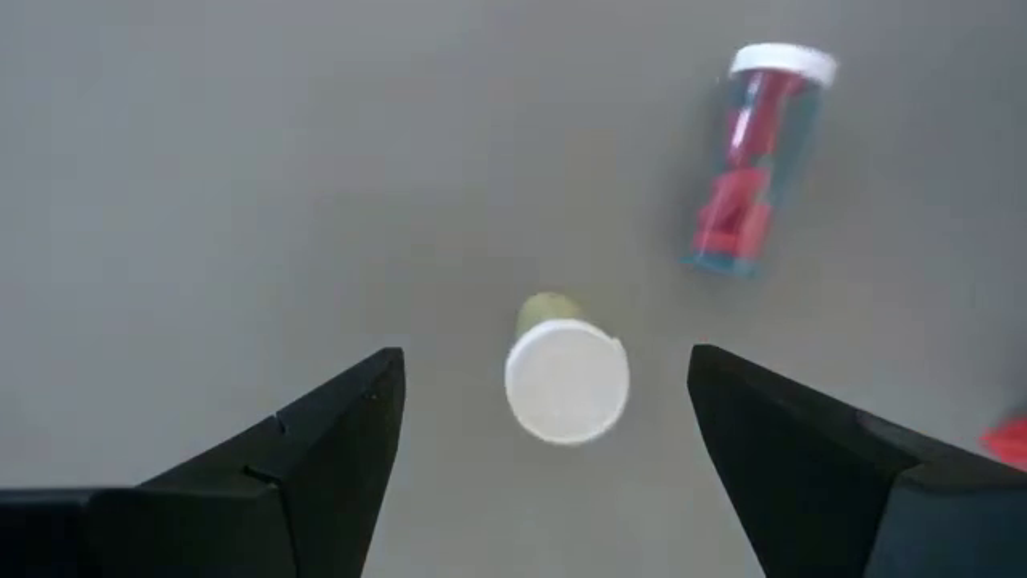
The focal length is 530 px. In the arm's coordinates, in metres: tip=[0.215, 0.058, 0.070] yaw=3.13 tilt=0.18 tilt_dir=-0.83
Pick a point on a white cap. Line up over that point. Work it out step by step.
White cap: pixel (565, 381)
Spot straight below the gripper: (560, 376)
Gap right in the picture ≈ 0.001 m
Gap up in the picture ≈ 0.001 m
Picture right, in the arm's axes = (cos(yaw), sin(yaw)) = (cos(3.13), sin(3.13)) = (-1.000, 0.012)
Picture up, in the arm's axes = (-sin(yaw), cos(yaw)) = (-0.012, -1.000)
Move = gap right × picture right + gap up × picture up = 0.001 × (-1.000, 0.012) + 0.001 × (-0.012, -1.000) = (-0.001, -0.001) m
Target = tip + move = (0.215, 0.058) + (-0.001, -0.001) = (0.214, 0.057) m
Length of the move = √((-0.001)² + (-0.001)²) = 0.001 m
Lined up before moving (within 0.02 m)? 0.001 < 0.02, so yes
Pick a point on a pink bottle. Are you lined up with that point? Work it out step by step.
Pink bottle: pixel (756, 158)
Spot straight below the gripper: (560, 376)
Gap right in the picture ≈ 0.049 m
Gap up in the picture ≈ 0.045 m
Picture right, in the arm's axes = (cos(yaw), sin(yaw)) = (cos(3.13), sin(3.13)) = (-1.000, 0.012)
Picture up, in the arm's axes = (-sin(yaw), cos(yaw)) = (-0.012, -1.000)
Move = gap right × picture right + gap up × picture up = 0.049 × (-1.000, 0.012) + 0.045 × (-0.012, -1.000) = (-0.050, -0.044) m
Target = tip + move = (0.215, 0.058) + (-0.050, -0.044) = (0.165, 0.014) m
Length of the move = √((-0.050)² + (-0.044)²) = 0.067 m
Lined up (within 0.02 m)? 0.067 ≥ 0.02, so no
